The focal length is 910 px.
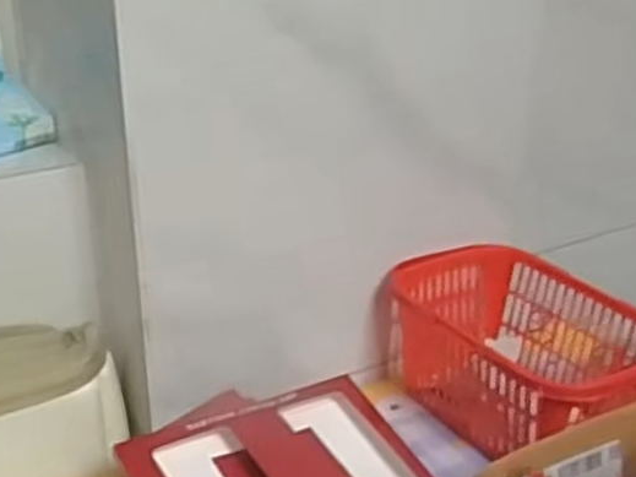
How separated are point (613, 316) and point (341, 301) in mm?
222

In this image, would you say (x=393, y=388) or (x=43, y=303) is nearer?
(x=43, y=303)

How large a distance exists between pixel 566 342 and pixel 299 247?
25.0 centimetres

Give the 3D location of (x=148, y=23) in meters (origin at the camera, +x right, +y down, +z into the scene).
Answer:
(-0.112, -0.142, 0.606)

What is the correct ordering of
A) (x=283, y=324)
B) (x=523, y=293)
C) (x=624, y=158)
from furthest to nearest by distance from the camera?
(x=624, y=158) > (x=523, y=293) > (x=283, y=324)

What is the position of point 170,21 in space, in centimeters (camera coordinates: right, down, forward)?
(-9.9, -14.6, 61.7)

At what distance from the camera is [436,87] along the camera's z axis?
74.2 cm

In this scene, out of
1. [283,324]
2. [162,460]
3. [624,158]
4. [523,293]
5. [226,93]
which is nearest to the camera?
[162,460]

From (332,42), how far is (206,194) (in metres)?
0.148

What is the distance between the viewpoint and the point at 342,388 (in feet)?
2.235

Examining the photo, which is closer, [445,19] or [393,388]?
[445,19]

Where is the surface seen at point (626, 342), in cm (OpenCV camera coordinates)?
(24.9, 8.5, 74.4)

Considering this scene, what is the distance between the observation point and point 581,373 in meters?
0.785

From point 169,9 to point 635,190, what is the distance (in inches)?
29.51

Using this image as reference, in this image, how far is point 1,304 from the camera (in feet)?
2.264

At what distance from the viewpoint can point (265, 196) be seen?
71.2cm

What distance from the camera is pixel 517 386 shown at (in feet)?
2.182

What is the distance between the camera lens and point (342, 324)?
2.549ft

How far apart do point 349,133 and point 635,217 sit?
58.9 centimetres

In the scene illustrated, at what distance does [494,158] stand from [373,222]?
12.4cm

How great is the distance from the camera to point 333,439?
655mm

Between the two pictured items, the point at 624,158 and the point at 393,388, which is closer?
the point at 393,388

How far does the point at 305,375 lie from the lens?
76.6 centimetres
